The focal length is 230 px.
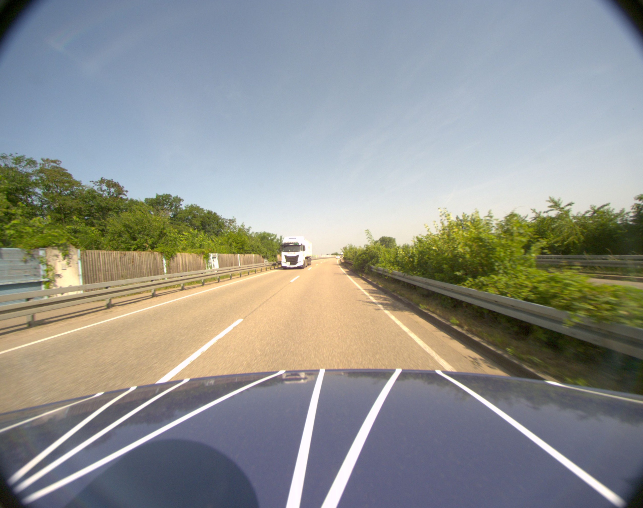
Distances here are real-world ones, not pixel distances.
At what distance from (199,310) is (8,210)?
342 inches

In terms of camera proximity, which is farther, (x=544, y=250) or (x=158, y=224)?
(x=158, y=224)

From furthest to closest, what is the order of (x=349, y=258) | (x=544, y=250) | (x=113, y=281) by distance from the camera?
(x=349, y=258) > (x=113, y=281) > (x=544, y=250)

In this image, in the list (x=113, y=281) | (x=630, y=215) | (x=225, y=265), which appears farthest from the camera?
(x=225, y=265)

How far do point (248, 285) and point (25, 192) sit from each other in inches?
1238

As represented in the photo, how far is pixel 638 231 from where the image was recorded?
12719 mm

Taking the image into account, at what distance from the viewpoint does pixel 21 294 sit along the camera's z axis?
7270 mm

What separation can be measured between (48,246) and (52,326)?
383 cm

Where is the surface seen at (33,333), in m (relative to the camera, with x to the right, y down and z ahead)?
(-7.05, 1.88, 5.50)

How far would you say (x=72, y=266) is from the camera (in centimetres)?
878

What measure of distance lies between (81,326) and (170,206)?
5609 cm

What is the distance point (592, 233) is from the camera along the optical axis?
1433 cm

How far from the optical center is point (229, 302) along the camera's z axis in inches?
331

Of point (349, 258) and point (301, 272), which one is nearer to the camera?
point (301, 272)

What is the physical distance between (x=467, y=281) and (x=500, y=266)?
0.76 m

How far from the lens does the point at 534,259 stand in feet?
13.7

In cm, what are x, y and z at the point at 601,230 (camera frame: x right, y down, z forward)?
(1747, -164, 1413)

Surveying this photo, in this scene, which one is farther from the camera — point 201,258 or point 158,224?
point 201,258

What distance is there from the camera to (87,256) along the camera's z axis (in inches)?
370

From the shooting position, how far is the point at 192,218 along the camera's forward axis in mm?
56254

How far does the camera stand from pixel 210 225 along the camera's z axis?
58914mm

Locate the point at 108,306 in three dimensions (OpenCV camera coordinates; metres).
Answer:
(-8.24, 1.92, 8.69)

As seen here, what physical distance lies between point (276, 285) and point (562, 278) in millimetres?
11772
